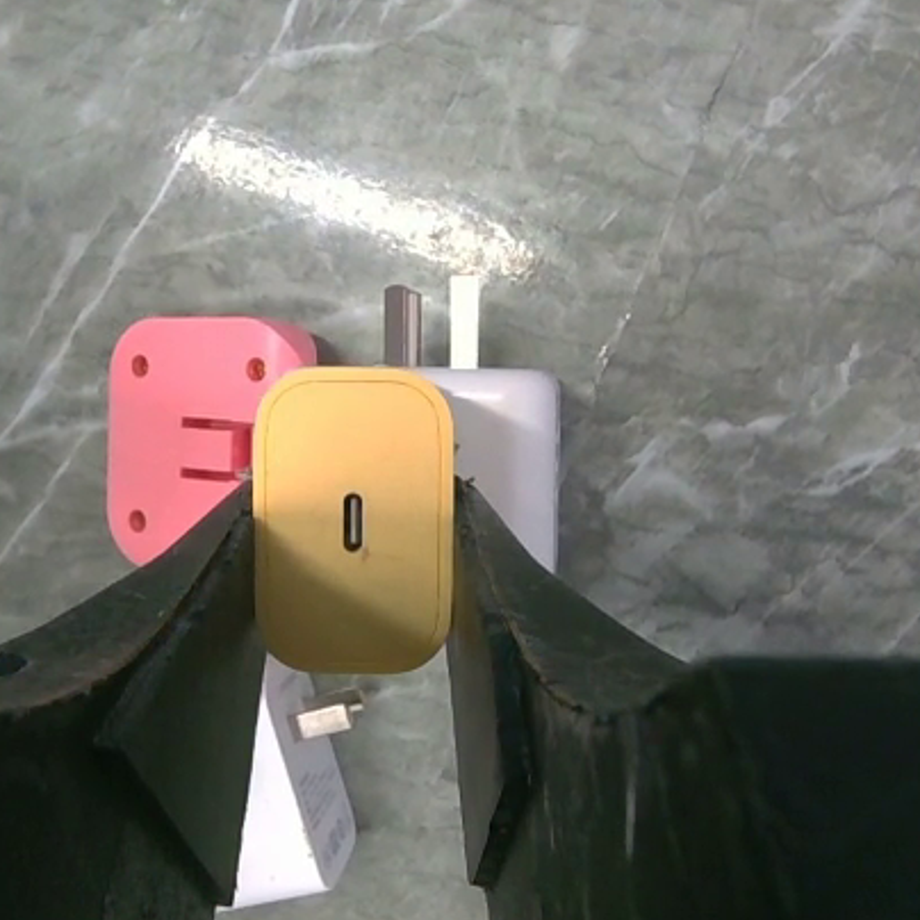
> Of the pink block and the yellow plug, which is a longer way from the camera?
the pink block
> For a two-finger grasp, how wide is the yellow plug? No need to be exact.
3 centimeters
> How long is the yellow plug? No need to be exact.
4 centimeters
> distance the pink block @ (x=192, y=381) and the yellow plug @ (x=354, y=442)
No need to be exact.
10 centimeters
